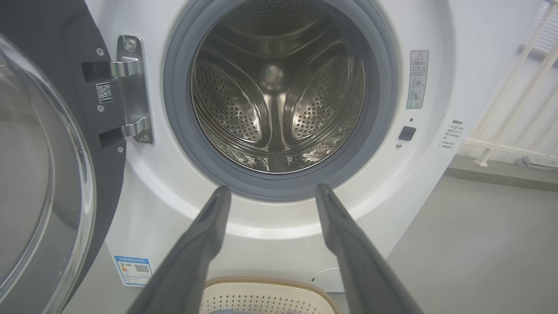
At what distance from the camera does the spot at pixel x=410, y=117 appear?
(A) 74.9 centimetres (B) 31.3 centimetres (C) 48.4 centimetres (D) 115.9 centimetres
B
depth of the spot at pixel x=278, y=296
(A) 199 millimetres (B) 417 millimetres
B
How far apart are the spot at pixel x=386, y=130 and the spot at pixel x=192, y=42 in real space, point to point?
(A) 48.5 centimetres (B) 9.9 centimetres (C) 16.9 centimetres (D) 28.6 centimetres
D
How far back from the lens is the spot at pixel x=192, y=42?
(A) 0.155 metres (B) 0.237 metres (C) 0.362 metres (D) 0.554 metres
B
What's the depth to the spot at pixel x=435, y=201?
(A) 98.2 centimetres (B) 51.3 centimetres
A
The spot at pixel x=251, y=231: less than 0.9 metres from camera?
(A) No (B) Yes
B
